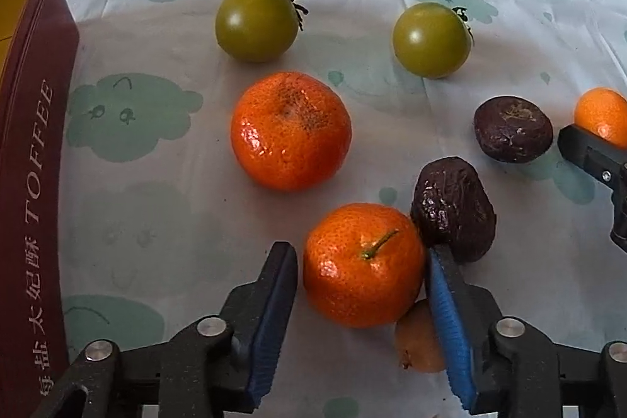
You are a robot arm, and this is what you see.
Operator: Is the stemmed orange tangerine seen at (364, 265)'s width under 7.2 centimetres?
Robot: Yes.
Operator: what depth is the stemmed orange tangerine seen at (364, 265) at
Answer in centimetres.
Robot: About 10.5 centimetres.
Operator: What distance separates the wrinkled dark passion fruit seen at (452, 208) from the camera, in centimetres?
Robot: About 12.4 centimetres.
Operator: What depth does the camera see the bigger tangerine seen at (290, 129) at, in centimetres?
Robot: About 12.2 centimetres.
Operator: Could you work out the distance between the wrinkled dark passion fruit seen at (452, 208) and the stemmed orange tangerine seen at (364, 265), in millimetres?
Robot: About 37 millimetres.
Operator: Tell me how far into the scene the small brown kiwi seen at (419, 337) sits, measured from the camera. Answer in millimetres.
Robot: About 110 millimetres.
